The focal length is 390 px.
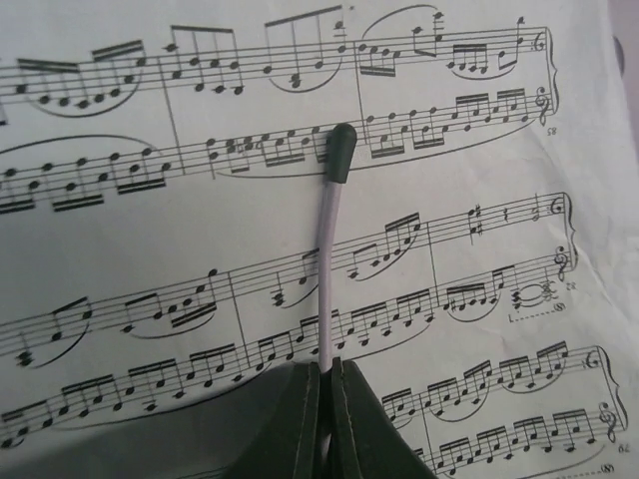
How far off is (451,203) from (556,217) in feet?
0.126

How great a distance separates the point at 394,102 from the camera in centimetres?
9.7

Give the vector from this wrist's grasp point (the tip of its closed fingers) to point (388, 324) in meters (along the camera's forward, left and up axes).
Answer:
(0.006, -0.016, 0.014)

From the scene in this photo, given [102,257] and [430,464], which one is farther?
[430,464]

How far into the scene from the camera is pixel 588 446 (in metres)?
0.125

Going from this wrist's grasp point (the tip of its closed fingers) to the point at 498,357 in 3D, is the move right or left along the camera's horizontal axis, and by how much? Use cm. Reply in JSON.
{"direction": "right", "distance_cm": 5.0}

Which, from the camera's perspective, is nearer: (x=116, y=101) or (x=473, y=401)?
(x=116, y=101)

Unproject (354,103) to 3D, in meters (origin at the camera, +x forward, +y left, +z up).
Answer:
(0.094, -0.008, 0.033)

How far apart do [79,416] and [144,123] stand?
63 mm

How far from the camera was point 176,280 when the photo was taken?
0.270 ft

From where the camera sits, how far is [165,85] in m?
0.078

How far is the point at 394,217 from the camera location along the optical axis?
3.85 inches

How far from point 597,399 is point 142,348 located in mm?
137

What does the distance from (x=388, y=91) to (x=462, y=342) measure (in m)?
0.070

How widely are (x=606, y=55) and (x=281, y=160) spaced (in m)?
0.112

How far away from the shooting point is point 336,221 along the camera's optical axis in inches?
3.63

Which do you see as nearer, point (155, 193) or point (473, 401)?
point (155, 193)

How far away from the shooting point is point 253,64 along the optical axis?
84 millimetres

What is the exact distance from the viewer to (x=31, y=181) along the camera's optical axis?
0.072m

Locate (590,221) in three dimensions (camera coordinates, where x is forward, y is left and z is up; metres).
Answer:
(0.122, -0.084, 0.007)

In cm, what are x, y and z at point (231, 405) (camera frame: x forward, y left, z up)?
(9.1, 2.2, -3.8)

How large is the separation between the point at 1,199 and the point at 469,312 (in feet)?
0.360

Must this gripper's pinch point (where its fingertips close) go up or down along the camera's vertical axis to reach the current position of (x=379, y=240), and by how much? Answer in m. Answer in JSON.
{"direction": "up", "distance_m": 0.035}

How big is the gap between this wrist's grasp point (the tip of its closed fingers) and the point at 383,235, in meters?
0.039

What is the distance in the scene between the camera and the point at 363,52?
93 mm
